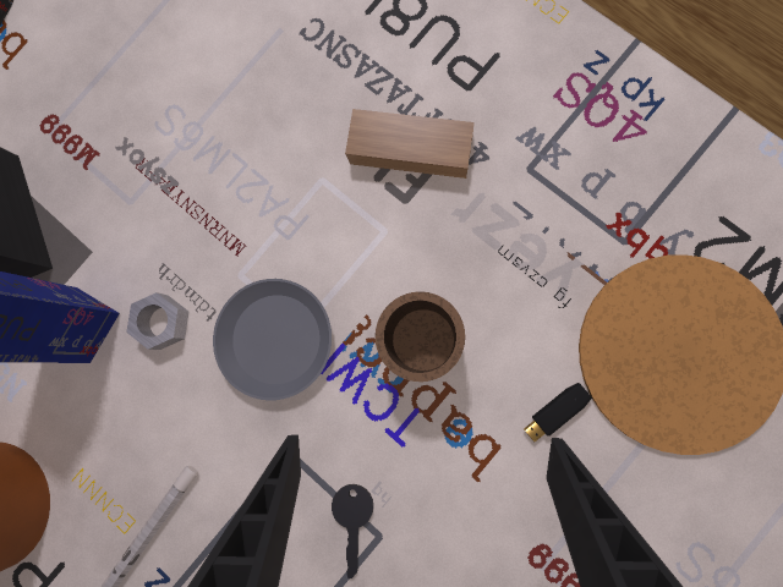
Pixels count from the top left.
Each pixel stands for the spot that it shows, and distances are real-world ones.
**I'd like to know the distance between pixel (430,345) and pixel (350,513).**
Roughly 3.6in.

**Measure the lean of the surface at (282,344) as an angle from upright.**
Roughly 90 degrees.

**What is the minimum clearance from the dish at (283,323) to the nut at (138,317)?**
Roughly 0.8in.

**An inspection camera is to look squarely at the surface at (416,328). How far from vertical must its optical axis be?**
Roughly 0 degrees.

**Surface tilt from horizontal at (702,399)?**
Roughly 0 degrees.

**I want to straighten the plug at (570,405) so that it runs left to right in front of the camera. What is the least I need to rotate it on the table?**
Roughly 39 degrees.

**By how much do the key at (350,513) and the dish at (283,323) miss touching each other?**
Roughly 2.0in.

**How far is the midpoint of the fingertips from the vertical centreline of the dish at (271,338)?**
Roughly 3.6in.

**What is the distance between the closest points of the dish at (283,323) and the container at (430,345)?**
Roughly 1.1in.

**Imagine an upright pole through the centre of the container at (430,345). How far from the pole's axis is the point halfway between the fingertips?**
Roughly 1.6in.

